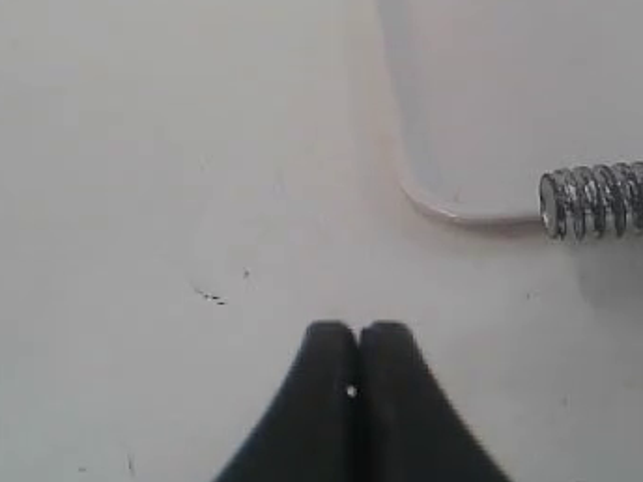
Could you estimate how far pixel (612, 185) is from the camera (cm)? 29.6 centimeters
How much distance separates the camera from the tray at (554, 38) (cm)? 44.6 centimeters
